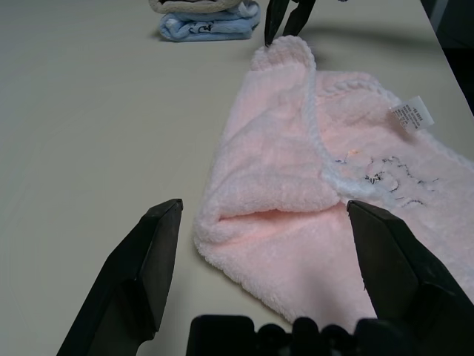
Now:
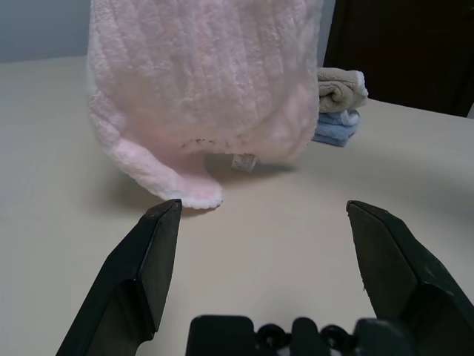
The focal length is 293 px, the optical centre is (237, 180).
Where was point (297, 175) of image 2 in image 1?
[212, 72]
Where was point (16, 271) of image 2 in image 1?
[2, 202]
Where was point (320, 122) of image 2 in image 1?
[222, 20]
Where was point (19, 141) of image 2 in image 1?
out of view
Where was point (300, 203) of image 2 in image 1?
[218, 93]
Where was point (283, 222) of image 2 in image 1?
[206, 109]
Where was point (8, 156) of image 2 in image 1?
out of view
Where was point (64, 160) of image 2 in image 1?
out of view
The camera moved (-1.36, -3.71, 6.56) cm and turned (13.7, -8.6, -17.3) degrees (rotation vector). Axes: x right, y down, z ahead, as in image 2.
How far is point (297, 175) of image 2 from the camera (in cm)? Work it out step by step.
Match in image 1: (212, 72)
Lens distortion: small
Without the rotation = (212, 72) rotated by (-13.7, 8.6, 17.3) degrees = (277, 149)
Shift in y = 149 - 175 = -26 px
Pixels from centre = 149 - 180 = -31 px
Depth = (focal length · move down - pixels from centre · move ahead) / shift = (293 · (-3.71) - (-31) · 6.56) / (-26) = (-1087.03 - (-203.36)) / (-26) = -883.67 / (-26) = 34.0 cm
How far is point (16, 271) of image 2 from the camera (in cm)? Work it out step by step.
Match in image 1: (2, 202)
Lens distortion: small
Without the rotation = (2, 202) rotated by (-13.7, 8.6, 17.3) degrees = (57, 208)
Shift in y = 208 - 271 = -63 px
Pixels from centre = 208 - 180 = 28 px
Depth = (focal length · move down - pixels from centre · move ahead) / shift = (293 · (-3.71) - 28 · 6.56) / (-63) = (-1087.03 - 183.68) / (-63) = -1270.71 / (-63) = 20.2 cm
